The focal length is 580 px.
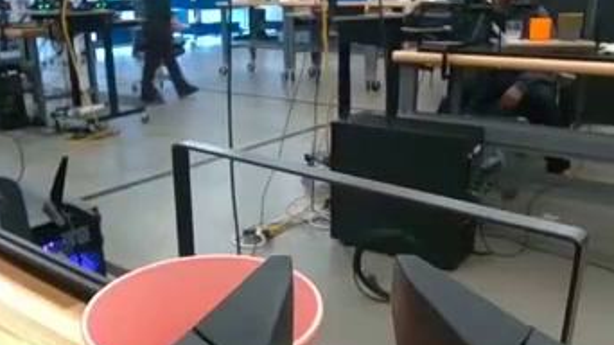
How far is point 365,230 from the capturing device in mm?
2422

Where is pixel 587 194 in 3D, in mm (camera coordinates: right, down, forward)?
(1382, 112, 2871)

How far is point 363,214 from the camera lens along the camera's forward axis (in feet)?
7.90

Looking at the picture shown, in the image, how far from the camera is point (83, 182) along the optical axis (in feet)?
9.81

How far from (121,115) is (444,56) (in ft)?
8.70

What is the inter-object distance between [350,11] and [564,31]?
1.06 metres

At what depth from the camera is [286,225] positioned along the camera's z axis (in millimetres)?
2683

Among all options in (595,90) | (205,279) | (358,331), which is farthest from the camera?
(595,90)

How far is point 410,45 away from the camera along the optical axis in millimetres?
2812

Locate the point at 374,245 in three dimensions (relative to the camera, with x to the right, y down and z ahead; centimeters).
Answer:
(28.0, 30.5, 243.3)

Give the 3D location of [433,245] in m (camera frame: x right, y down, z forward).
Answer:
(0.507, 0.293, 2.341)

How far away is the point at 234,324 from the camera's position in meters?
0.07

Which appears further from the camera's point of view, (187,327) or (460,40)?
(460,40)

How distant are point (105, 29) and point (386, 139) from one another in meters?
2.50

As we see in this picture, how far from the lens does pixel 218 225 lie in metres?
2.71

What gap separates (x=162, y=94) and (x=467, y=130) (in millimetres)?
3083

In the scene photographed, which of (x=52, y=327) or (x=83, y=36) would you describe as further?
(x=83, y=36)

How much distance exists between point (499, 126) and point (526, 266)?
61.2 centimetres

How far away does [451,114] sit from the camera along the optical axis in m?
2.84

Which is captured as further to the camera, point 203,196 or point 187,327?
point 203,196

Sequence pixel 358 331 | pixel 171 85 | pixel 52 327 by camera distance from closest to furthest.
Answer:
pixel 52 327 < pixel 358 331 < pixel 171 85

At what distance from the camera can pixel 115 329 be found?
0.735 ft

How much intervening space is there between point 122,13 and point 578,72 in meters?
3.30
